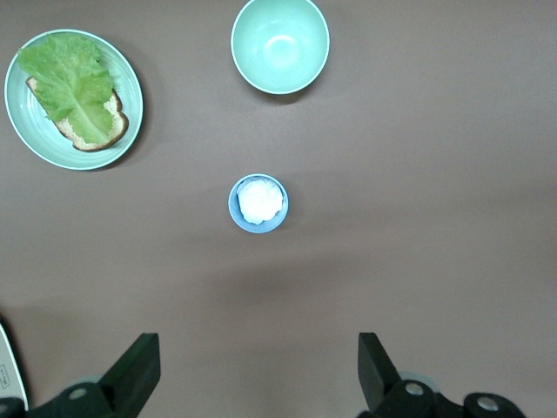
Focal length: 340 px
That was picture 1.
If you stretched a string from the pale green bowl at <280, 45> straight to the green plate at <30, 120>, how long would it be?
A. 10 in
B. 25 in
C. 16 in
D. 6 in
C
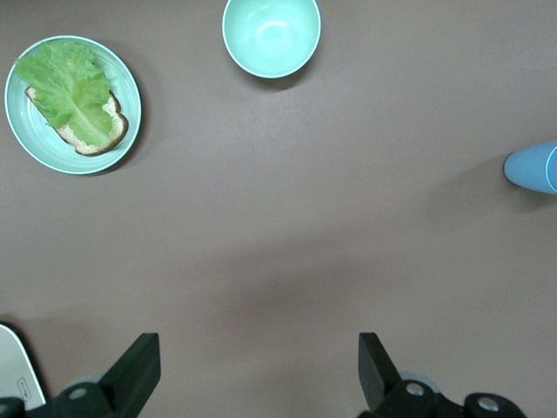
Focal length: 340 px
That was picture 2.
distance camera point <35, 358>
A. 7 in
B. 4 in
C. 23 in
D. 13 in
C
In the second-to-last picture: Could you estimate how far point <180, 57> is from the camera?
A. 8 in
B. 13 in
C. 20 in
C
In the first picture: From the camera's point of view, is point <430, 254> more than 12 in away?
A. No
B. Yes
B
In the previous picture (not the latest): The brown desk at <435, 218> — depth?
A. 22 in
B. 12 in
A
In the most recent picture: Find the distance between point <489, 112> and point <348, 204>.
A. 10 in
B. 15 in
A
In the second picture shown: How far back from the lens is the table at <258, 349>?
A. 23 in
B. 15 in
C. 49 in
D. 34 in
A
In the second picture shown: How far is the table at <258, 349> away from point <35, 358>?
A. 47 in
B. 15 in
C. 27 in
B
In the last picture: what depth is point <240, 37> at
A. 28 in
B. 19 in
B
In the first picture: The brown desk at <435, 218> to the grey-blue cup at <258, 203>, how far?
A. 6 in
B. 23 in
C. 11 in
C
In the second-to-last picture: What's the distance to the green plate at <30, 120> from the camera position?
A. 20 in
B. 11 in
A
